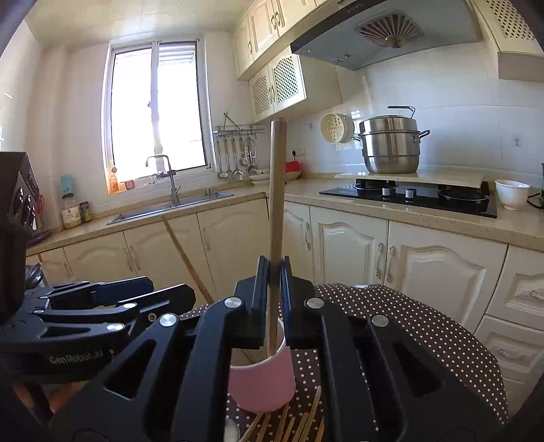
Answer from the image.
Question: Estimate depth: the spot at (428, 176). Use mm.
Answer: 615 millimeters.

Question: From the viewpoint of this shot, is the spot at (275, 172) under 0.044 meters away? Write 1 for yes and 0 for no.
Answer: 0

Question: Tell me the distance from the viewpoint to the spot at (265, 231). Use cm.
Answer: 130.6 centimeters.

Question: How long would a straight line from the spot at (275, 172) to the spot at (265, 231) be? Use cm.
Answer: 121.6 centimeters.

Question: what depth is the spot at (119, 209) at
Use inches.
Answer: 50.7 inches.

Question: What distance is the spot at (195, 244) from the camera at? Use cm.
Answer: 108.9 centimeters.

